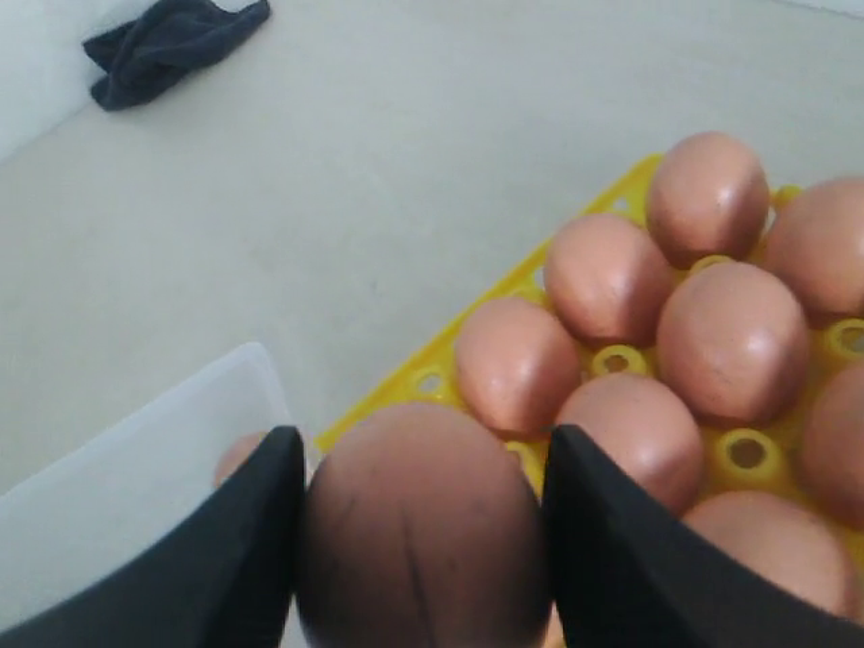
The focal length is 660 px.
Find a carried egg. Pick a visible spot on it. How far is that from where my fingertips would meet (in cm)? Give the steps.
Where the fingertips would meet: at (426, 473), depth ≈ 12.0 cm
Carried egg: at (423, 527), depth ≈ 9.3 cm
Forward = object depth − fingertip depth = 9.3 − 12.0 = -2.7 cm
Right of the fingertips ≈ 0.0 cm
Down from the fingertips ≈ 0.0 cm
Straight-line distance = √(forward² + right² + down²) = √((-2.7)² + 0.0² + 0.0²) = 2.7 cm
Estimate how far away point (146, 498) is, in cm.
32.8
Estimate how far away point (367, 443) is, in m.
0.11
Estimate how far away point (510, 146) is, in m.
0.41
